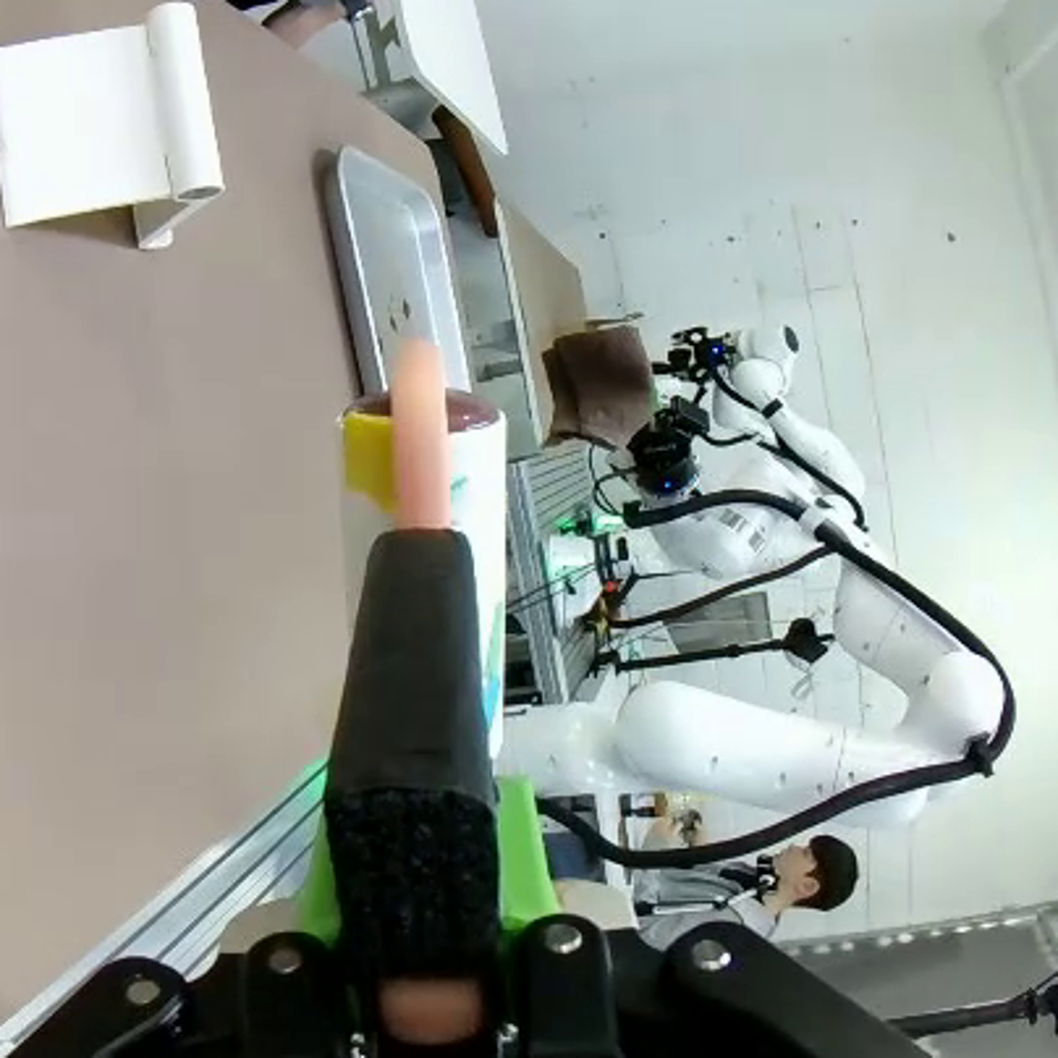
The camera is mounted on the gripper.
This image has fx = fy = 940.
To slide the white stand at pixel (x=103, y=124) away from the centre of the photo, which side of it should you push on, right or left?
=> right
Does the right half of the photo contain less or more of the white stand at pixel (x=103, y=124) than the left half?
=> less
